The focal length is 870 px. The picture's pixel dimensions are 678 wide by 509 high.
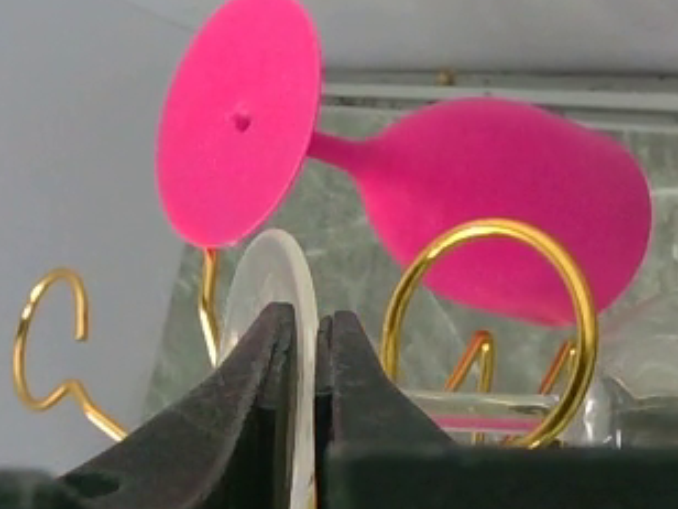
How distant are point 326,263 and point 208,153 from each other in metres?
0.41

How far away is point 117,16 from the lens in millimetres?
688

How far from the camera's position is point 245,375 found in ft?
0.36

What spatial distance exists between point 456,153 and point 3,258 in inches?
19.42

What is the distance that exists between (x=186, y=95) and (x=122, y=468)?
19.2 cm

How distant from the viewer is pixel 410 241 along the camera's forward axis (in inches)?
11.25

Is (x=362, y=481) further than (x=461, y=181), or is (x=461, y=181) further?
(x=461, y=181)

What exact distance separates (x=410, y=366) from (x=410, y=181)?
31.8 centimetres

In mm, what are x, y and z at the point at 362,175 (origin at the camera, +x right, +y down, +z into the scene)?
(7, -25, 275)

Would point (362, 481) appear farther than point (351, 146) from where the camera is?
No

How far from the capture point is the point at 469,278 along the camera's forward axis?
0.30m

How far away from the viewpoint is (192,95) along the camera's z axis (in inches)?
10.11

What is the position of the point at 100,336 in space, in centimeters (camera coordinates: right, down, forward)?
(-20.4, 6.9, 74.4)

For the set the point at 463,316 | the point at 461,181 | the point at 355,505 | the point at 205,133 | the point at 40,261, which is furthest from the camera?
the point at 40,261

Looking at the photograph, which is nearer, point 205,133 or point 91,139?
point 205,133

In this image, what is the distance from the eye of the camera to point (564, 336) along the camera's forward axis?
0.50 m

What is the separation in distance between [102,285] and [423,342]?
0.30m

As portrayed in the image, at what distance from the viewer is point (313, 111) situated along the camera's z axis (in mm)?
214

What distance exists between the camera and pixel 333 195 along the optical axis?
661mm

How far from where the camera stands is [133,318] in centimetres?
76.2

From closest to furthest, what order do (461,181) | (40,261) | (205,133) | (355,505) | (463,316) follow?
1. (355,505)
2. (205,133)
3. (461,181)
4. (463,316)
5. (40,261)

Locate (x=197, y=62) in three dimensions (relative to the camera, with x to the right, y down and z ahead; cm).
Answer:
(-4.3, -5.8, 25.8)

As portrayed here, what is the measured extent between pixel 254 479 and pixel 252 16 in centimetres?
18.5
